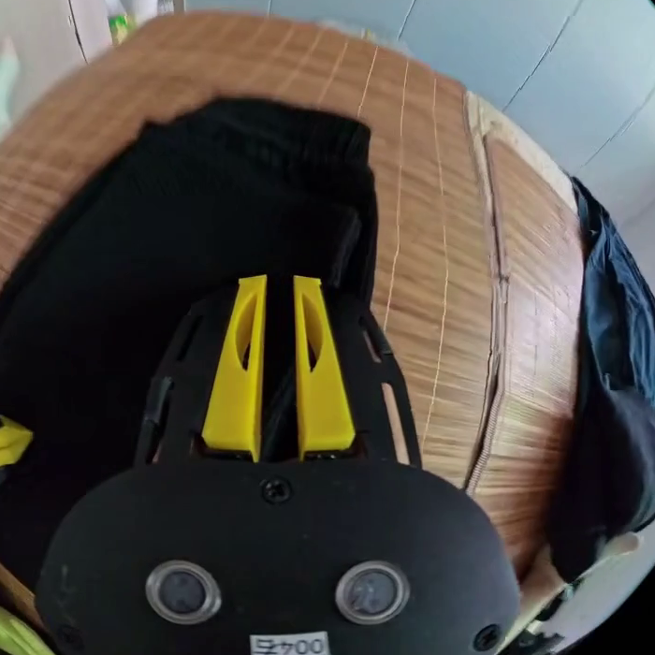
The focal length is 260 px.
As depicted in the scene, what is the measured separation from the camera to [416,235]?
0.908 ft

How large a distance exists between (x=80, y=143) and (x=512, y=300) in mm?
608

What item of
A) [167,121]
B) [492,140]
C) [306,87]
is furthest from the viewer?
[492,140]

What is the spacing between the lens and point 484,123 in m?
0.40

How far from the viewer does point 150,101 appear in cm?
22.1

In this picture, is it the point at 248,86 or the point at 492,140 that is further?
the point at 492,140

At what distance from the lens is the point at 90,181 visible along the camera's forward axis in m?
0.18

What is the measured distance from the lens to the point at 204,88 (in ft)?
0.81

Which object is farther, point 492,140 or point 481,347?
point 492,140

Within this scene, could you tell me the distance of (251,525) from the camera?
43 millimetres

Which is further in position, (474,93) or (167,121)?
(474,93)

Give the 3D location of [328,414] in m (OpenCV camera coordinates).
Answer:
(0.001, 0.024, 0.072)

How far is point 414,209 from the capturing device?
0.938 feet

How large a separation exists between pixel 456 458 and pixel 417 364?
0.360 ft

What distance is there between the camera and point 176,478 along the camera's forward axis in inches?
1.82

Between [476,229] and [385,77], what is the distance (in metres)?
0.35

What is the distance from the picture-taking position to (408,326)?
0.25 m

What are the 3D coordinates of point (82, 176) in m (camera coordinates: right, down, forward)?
(-0.277, -0.168, 0.180)

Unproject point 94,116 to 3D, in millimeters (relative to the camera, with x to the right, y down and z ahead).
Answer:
(-320, -293, 192)

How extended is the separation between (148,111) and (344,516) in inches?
17.16

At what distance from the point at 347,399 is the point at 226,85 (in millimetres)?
438

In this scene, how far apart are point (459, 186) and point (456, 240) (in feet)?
0.35

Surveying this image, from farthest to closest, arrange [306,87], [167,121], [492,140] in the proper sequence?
[492,140] → [306,87] → [167,121]
